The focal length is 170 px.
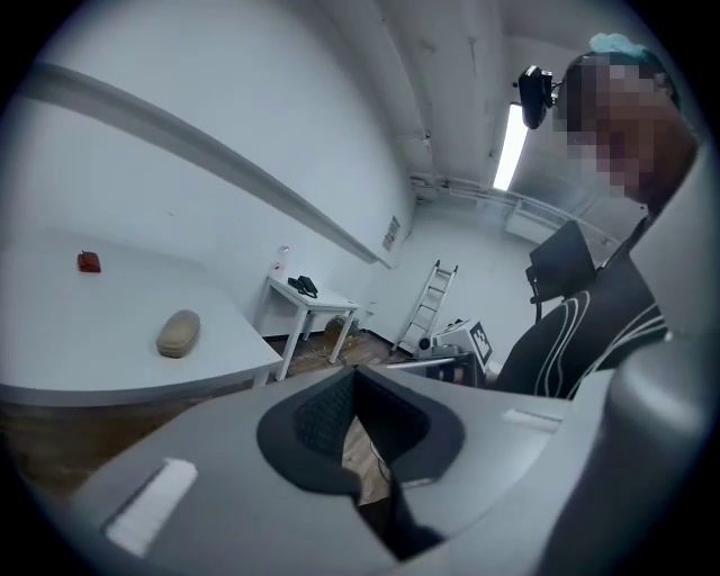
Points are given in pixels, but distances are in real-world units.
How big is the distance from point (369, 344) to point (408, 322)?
0.843 m

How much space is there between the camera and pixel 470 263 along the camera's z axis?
270.2cm

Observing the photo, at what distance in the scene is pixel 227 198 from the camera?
86.6 cm

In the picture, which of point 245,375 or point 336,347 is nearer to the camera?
point 245,375

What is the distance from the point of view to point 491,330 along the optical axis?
2.402 m

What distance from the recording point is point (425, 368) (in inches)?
6.87

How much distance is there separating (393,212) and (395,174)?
553 mm

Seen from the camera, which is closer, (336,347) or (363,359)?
(336,347)

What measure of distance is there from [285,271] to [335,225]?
0.677 m

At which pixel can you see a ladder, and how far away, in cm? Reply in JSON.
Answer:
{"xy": [428, 298], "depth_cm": 293.1}

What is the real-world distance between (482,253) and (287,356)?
329.7cm

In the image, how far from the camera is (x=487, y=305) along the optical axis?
248.5cm

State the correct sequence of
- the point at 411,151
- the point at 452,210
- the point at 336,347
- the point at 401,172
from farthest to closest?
the point at 452,210 > the point at 401,172 > the point at 411,151 > the point at 336,347

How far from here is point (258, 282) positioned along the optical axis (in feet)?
4.273

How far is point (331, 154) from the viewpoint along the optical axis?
1.213 m

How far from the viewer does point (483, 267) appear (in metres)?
2.595

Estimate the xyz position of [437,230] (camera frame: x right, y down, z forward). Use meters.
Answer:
(1.510, -1.114, 3.045)

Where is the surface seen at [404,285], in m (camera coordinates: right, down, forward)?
(0.857, -0.037, 3.169)
